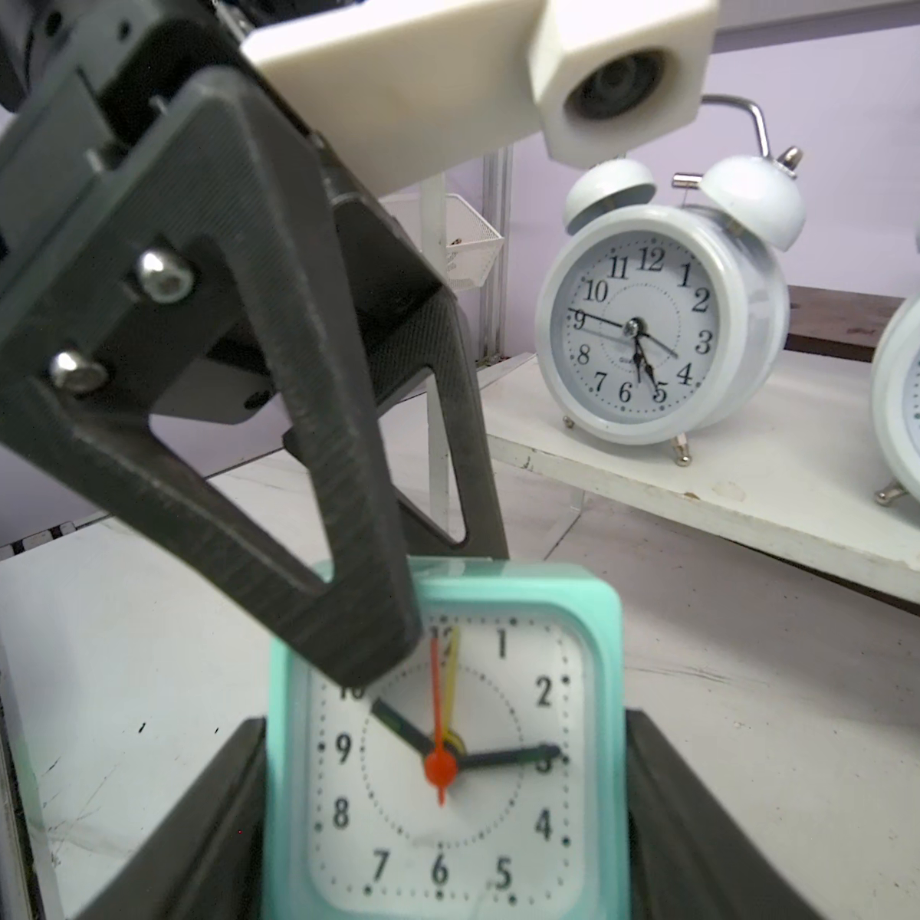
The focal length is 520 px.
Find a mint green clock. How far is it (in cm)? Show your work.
Pixel: (449, 777)
Endpoints: (267, 739), (623, 739)
Span in the image = 623 − 267 = 356 px
Actual span ≈ 5.7 cm
Depth = focal length × actual span ÷ span in the image = 520 × 5.7 ÷ 356 = 8.3 cm
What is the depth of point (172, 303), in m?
0.078
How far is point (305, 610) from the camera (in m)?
0.074
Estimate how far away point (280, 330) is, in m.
0.070
